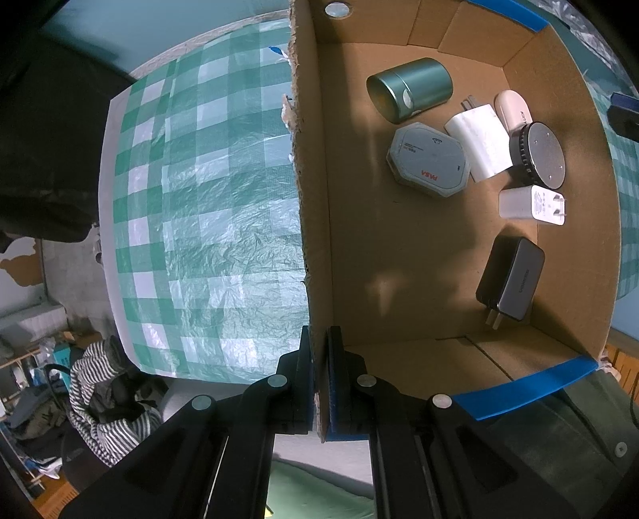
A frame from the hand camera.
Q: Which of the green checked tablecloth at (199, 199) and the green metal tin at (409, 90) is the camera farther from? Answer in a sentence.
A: Given the green checked tablecloth at (199, 199) and the green metal tin at (409, 90), the farther one from the lens is the green checked tablecloth.
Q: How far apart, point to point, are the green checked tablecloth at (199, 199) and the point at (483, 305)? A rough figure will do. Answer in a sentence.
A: The vector from the green checked tablecloth at (199, 199) to the point at (483, 305) has a length of 28cm.
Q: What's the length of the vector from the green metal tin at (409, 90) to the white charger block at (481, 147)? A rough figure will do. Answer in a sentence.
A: A straight line from the green metal tin at (409, 90) to the white charger block at (481, 147) would be 7cm long.
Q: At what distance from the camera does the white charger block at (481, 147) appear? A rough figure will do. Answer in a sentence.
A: The range from the camera to the white charger block at (481, 147) is 14cm.
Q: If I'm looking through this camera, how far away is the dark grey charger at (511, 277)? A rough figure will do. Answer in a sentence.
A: Seen from the camera, the dark grey charger at (511, 277) lies at a depth of 15cm.
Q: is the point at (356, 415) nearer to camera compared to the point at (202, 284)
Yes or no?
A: Yes
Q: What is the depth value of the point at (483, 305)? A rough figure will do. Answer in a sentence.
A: From the lens, the point at (483, 305) is about 19cm away.
